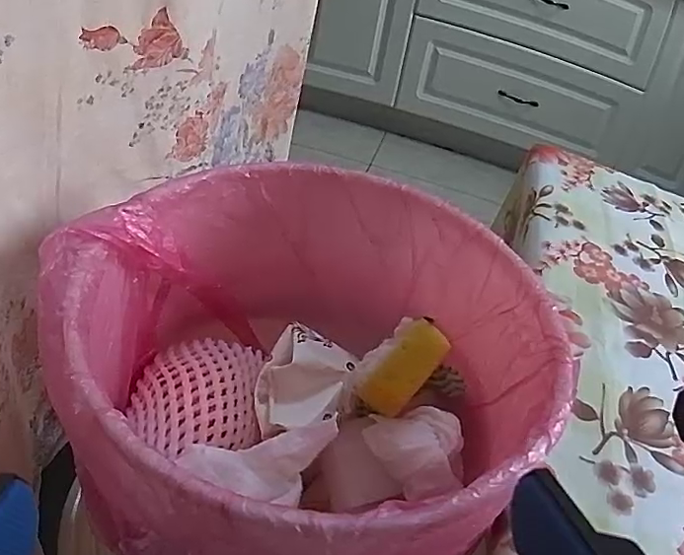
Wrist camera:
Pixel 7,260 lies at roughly 0.299 meters from the camera.
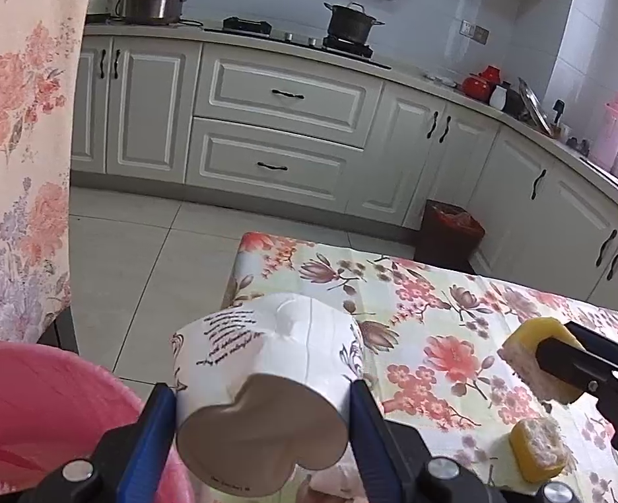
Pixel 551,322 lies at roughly 0.191 meters from the camera.
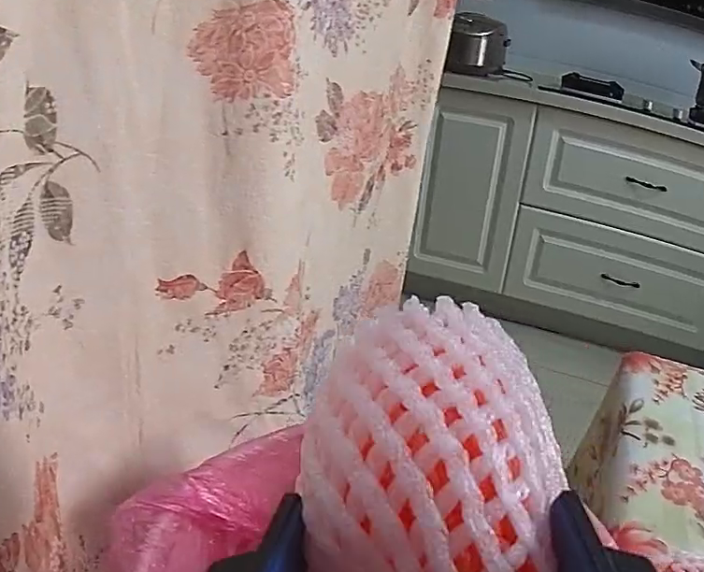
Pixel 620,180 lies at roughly 1.598 meters from the camera.
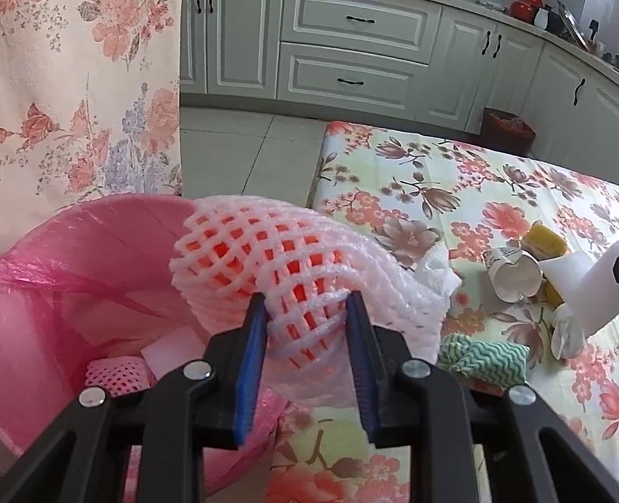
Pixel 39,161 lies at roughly 0.285 meters from the camera.
